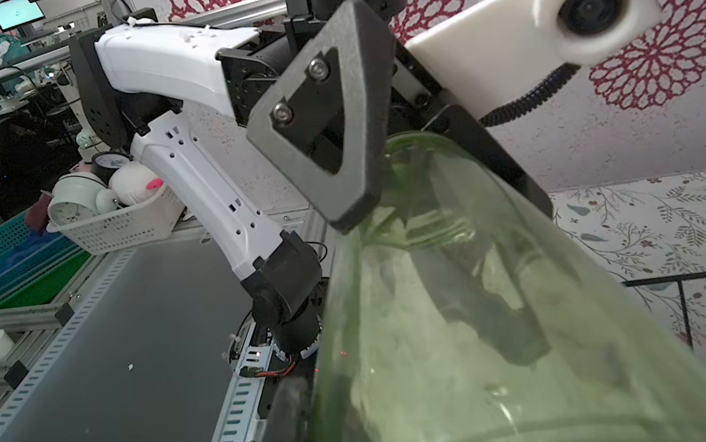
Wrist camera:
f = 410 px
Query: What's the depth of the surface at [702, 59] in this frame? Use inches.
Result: It's about 24.7 in away.
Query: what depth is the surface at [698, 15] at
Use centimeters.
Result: Roughly 59.4 cm from the viewpoint.
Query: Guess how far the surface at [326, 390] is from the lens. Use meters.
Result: It's about 0.074 m away.
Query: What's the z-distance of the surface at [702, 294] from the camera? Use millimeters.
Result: The depth is 503 mm.
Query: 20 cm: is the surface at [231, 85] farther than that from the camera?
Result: Yes
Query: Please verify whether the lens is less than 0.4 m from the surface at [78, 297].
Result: No
